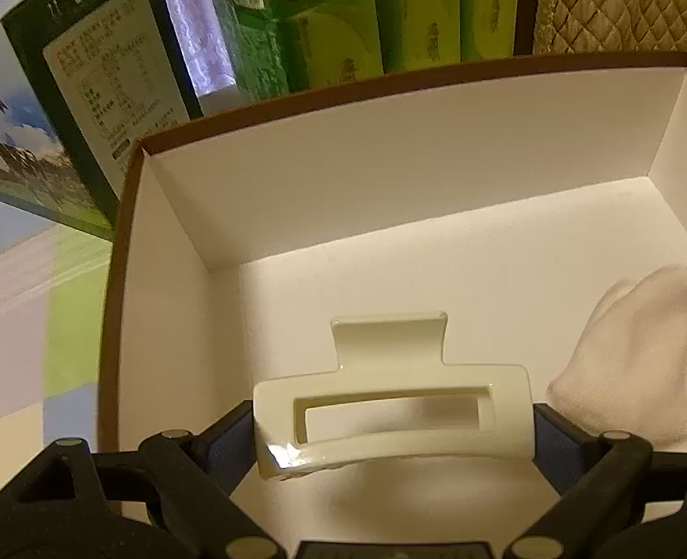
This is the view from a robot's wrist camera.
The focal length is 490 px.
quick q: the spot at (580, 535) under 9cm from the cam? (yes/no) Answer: Yes.
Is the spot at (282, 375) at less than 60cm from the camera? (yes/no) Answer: Yes.
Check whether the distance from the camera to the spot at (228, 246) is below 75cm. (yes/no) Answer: Yes.
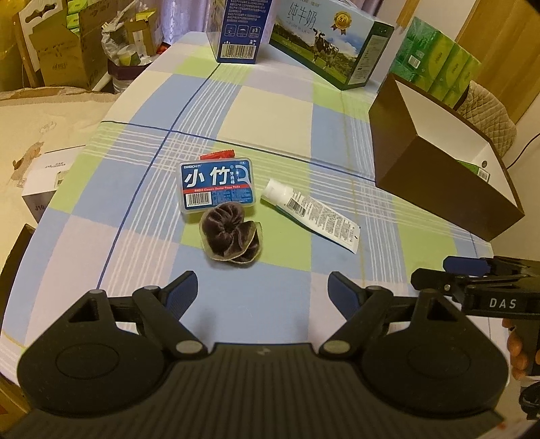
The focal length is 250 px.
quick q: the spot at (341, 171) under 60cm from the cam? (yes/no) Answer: Yes.
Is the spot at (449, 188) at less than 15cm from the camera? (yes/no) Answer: No.
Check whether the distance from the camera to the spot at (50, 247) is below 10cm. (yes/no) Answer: No.
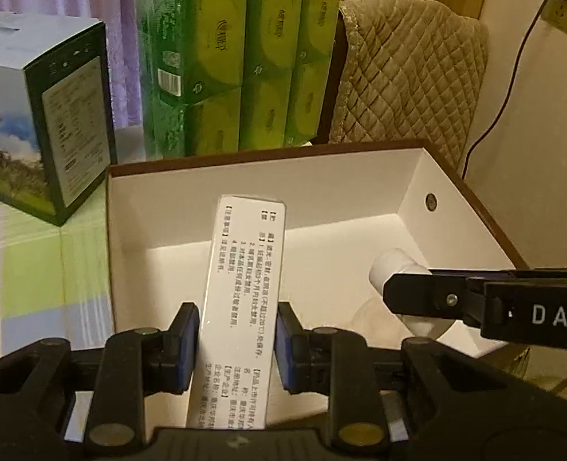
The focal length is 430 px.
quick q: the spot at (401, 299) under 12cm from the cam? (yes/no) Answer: No.
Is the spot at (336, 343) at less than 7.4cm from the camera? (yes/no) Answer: No.
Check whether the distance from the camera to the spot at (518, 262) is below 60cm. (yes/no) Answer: Yes.
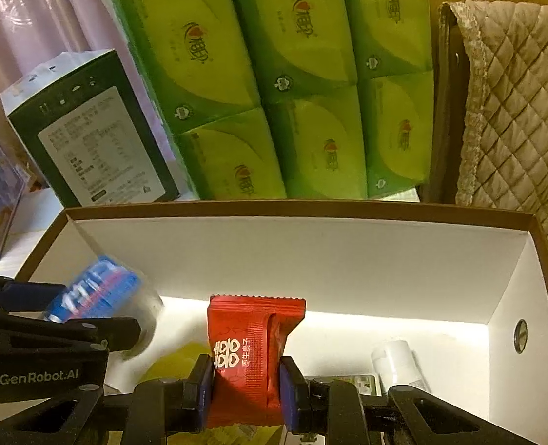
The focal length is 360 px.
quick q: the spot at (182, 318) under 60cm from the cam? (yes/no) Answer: Yes.
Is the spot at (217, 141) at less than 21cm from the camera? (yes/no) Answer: No.
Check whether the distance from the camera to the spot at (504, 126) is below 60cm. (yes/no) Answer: Yes.
